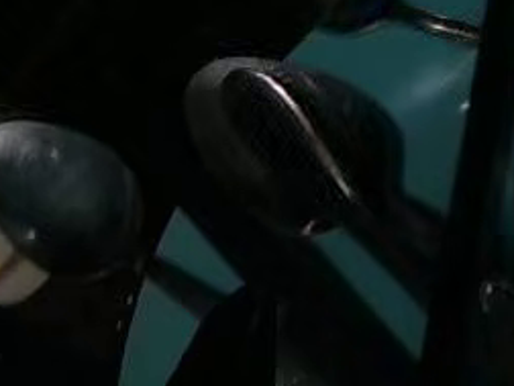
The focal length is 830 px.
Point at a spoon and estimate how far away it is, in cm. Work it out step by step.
Location: (304, 150)
Edges: (287, 232), (356, 90)
Size in the image = √((356 − 287)² + (232 − 90)²) = 158 px
True size ≈ 4.2 cm
Distance = focal length × true size / size in the image = 830 × 4.2 / 158 = 22.1 cm
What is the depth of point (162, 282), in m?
0.228
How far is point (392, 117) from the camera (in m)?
0.218
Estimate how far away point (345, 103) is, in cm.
21.9
